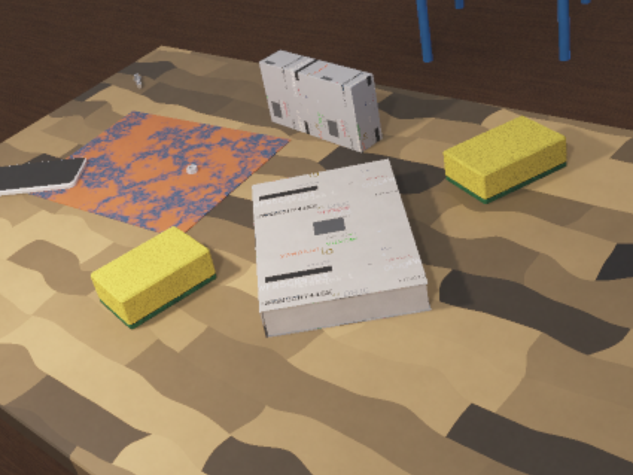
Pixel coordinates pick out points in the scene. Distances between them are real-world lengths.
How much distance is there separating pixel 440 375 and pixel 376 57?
213.8cm

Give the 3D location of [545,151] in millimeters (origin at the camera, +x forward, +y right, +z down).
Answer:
(1035, 247, -95)

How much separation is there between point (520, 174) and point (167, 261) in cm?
39.6

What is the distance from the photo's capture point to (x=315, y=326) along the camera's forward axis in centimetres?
90.4

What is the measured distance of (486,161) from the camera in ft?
3.366

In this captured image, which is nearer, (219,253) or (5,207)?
(219,253)

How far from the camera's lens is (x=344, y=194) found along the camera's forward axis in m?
1.029

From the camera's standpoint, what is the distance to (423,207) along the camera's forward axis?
1043 millimetres

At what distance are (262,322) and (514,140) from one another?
1.202 ft

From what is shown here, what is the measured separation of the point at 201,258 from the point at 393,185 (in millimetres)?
229

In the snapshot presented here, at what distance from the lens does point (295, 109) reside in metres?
1.215

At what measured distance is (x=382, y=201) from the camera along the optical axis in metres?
1.005

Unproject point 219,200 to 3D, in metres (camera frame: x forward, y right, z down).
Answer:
(1.124, -0.119, -0.046)

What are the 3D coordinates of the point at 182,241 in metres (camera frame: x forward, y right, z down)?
(0.993, -0.147, 0.005)

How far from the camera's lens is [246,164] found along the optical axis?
46.64 inches

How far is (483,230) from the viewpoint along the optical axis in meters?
0.993

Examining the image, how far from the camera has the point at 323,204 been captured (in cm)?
101.9

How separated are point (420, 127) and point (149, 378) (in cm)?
50.9

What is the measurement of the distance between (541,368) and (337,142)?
0.465 meters
